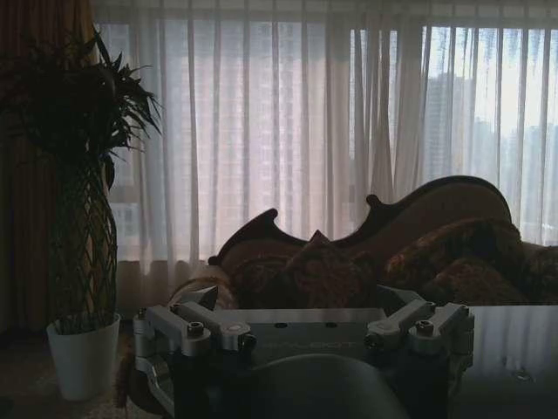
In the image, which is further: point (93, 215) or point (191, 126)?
point (191, 126)

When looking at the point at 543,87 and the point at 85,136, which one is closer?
the point at 85,136

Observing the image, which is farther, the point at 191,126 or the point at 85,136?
the point at 191,126

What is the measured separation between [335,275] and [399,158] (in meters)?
1.352

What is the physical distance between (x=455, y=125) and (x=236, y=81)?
1.625 metres

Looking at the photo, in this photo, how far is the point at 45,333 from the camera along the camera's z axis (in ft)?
7.411

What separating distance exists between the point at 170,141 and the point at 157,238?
0.693 m

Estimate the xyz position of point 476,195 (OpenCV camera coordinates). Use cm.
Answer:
(106.9, -9.9, 186.7)

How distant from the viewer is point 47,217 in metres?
2.196

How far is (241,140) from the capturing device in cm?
242.1

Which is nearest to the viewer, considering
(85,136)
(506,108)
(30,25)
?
(85,136)

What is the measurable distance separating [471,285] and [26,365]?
2.411 meters

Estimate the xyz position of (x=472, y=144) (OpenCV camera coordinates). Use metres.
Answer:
(1.420, -0.517, 2.535)

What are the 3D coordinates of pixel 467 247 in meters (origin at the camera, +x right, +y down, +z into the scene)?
(0.893, 0.160, 1.632)

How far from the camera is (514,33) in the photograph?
2486 mm

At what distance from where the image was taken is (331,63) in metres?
2.410

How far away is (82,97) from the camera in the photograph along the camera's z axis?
4.982 feet

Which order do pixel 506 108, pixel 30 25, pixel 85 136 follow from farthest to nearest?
pixel 506 108, pixel 30 25, pixel 85 136

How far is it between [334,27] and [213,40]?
2.788 ft

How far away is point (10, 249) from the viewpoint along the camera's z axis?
2.218 m

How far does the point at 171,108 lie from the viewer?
7.805 feet

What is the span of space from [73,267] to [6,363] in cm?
90.9

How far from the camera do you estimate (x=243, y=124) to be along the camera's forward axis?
2.410 metres
